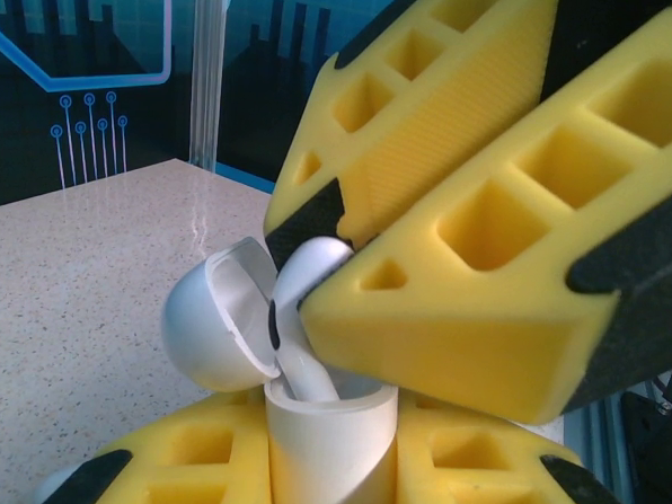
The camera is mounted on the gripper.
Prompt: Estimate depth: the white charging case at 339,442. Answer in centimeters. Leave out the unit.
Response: 6.1

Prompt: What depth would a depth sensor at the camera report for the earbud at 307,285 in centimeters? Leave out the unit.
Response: 6.6

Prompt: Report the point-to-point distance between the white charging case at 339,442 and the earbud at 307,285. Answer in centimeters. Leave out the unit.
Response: 2.2

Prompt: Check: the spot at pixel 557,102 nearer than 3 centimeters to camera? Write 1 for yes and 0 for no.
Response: 0

